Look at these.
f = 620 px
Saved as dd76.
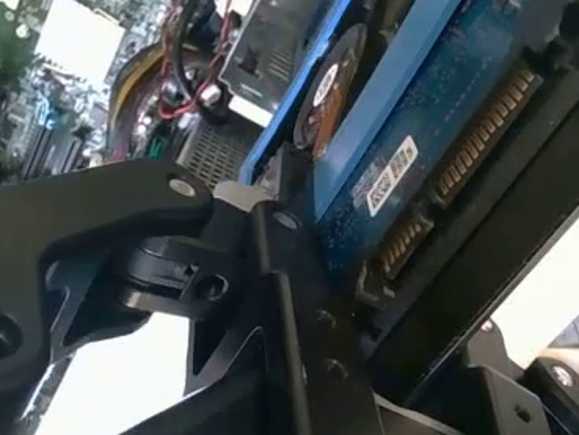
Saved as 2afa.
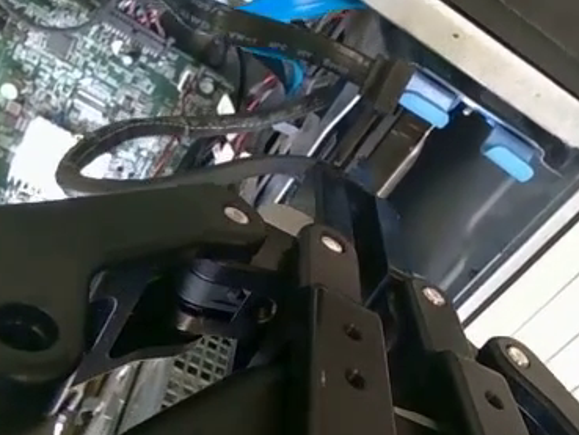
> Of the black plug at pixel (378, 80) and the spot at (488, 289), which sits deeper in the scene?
the spot at (488, 289)
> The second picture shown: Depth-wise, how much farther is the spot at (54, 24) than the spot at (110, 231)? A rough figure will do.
roughly 9 inches
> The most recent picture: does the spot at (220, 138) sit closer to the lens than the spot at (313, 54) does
no
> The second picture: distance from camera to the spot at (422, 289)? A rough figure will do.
roughly 5 inches
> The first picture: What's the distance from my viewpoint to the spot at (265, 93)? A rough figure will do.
roughly 11 inches
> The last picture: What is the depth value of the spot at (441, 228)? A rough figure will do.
roughly 10 inches
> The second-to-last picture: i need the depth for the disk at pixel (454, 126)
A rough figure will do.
roughly 4 inches
